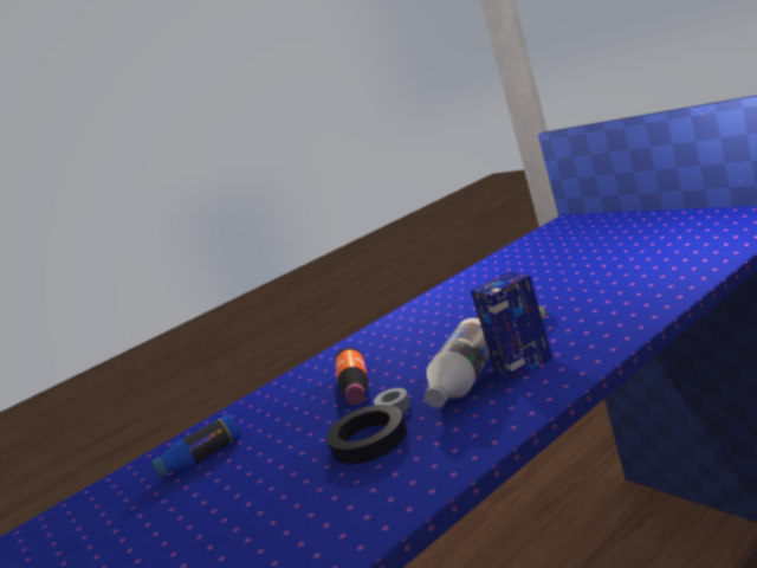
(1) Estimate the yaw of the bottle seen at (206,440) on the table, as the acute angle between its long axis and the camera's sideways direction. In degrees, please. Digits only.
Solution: 34
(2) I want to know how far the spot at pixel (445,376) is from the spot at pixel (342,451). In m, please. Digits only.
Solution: 0.17
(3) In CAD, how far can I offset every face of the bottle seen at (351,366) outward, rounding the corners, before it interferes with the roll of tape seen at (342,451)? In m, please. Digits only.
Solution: 0.05
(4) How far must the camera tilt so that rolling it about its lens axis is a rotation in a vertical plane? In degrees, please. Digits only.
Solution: 16
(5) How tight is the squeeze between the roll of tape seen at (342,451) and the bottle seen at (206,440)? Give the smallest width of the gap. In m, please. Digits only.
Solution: 0.18
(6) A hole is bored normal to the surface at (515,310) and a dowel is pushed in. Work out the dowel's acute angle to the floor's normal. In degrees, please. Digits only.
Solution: 90
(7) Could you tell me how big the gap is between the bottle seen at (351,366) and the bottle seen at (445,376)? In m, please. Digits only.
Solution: 0.11
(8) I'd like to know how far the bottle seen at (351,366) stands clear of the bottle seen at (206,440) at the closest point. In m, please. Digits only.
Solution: 0.17
